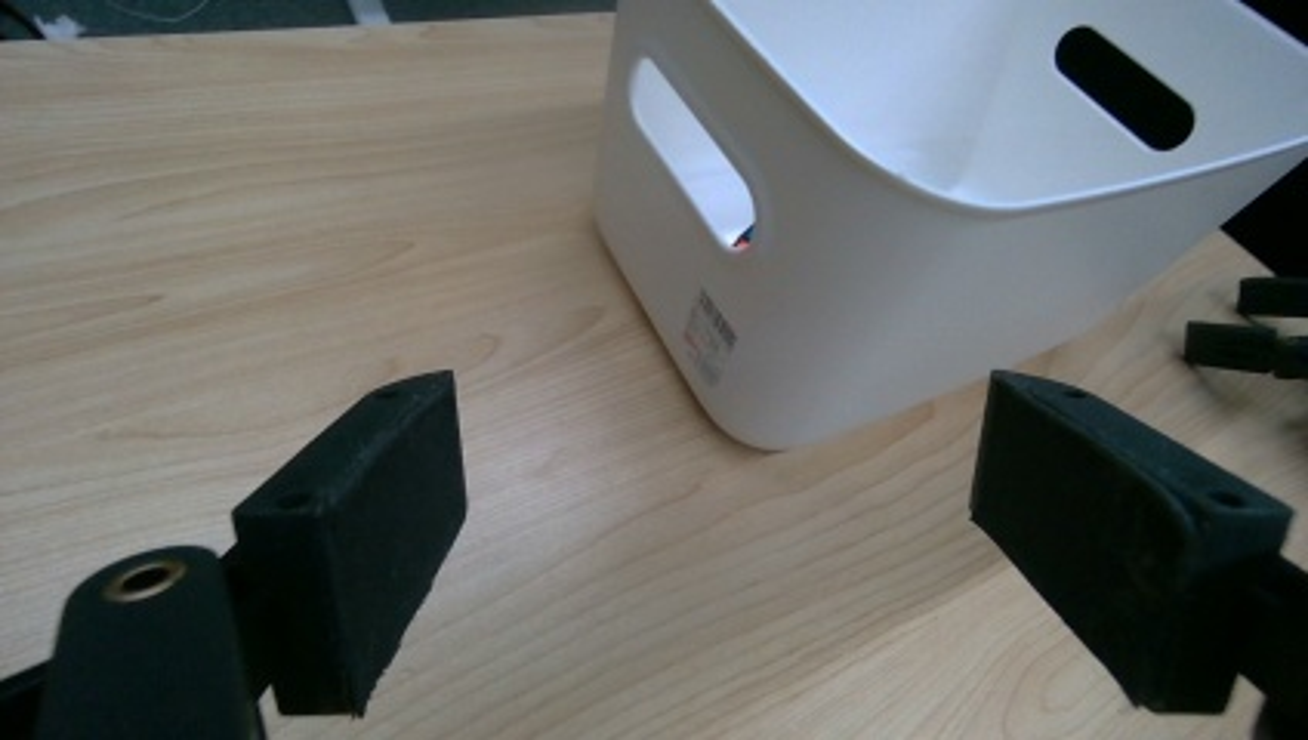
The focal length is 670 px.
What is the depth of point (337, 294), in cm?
28.1
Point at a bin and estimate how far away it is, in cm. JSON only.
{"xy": [862, 279], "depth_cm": 18.3}
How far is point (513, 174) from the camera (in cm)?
34.5
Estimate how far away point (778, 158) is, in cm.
18.3
